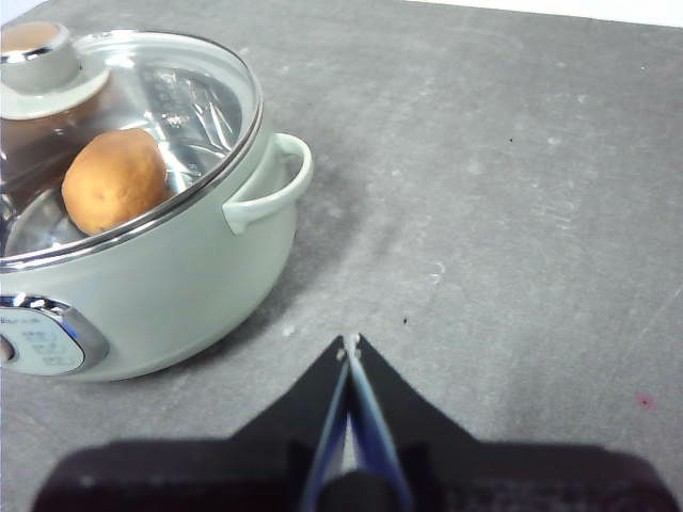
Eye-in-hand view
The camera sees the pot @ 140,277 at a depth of twenty-six centimetres.
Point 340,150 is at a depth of forty-nine centimetres.
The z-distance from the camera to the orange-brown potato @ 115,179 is thirty-two centimetres.
